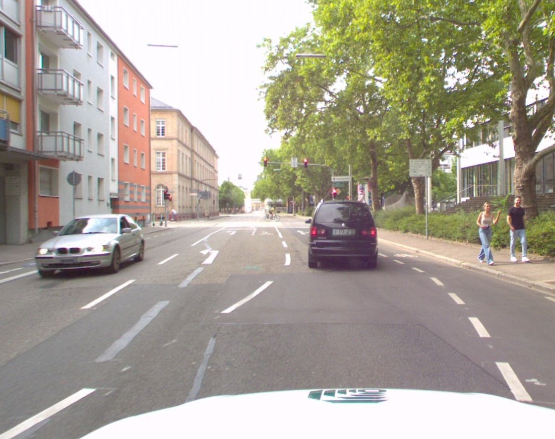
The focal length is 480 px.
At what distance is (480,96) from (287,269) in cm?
932

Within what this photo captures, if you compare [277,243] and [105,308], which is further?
[277,243]

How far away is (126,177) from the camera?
37.1 metres

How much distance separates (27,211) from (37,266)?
8453mm

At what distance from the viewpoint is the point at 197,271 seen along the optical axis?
467 inches

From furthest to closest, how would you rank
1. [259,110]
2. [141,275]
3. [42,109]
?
1. [259,110]
2. [42,109]
3. [141,275]

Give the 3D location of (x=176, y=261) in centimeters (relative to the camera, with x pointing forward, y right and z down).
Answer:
(1443, -275, 119)

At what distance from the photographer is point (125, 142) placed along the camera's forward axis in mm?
36894

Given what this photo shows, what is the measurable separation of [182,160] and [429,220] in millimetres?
49390

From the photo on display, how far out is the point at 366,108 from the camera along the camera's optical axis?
33992 mm

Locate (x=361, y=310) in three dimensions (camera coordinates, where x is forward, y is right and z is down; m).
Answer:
(7.16, 1.32, 1.34)

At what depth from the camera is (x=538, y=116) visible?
46.8 feet

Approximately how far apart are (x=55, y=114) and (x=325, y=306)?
2186 centimetres

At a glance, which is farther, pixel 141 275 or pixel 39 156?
pixel 39 156

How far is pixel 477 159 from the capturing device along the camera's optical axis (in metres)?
43.8

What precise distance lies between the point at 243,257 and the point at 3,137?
31.1 ft

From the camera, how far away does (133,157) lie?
3906 centimetres

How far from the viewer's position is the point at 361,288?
8.87 meters

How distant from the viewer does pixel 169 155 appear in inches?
2414

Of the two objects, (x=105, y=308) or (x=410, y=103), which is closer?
(x=105, y=308)

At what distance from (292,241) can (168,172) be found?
42433mm

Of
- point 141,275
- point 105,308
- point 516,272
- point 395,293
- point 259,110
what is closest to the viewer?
point 105,308

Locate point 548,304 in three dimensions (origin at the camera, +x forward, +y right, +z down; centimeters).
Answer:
(718, 435, 134)
